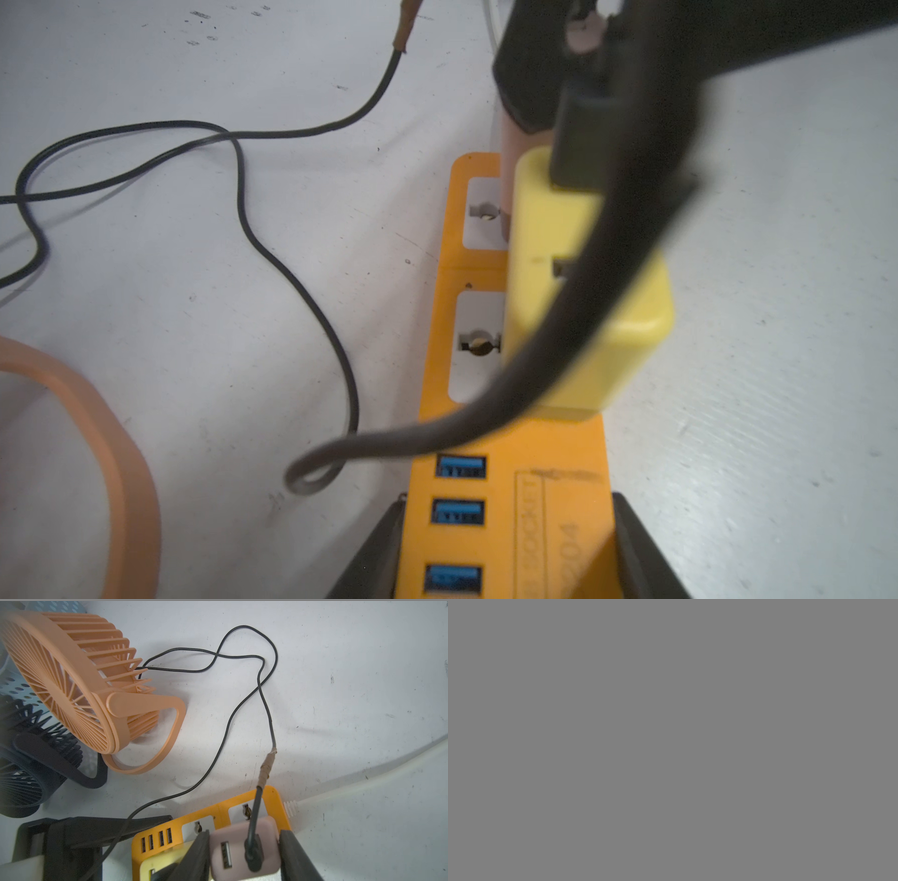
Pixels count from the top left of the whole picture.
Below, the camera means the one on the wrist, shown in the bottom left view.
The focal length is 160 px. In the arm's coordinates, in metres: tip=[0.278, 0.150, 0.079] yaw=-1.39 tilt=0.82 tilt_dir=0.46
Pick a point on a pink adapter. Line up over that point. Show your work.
Pink adapter: at (266, 831)
Going straight down, the gripper lands at: (240, 836)
Offset right in the picture ≈ 0.017 m
Offset up in the picture ≈ 0.005 m
Picture right, in the arm's axes = (cos(yaw), sin(yaw)) = (cos(-1.39), sin(-1.39)) = (0.180, -0.984)
Picture up, in the arm's axes = (-sin(yaw), cos(yaw)) = (0.984, 0.180)
Move = offset right * picture right + offset up * picture up = 0.017 * (0.180, -0.984) + 0.005 * (0.984, 0.180) = (0.008, -0.016) m
Goal = tip + move = (0.278, 0.150) + (0.008, -0.016) = (0.286, 0.134) m
Length of the move = sqrt(0.008^2 + (-0.016)^2) = 0.018 m
Lined up to begin with (within 0.02 m)? 0.018 < 0.02, so yes
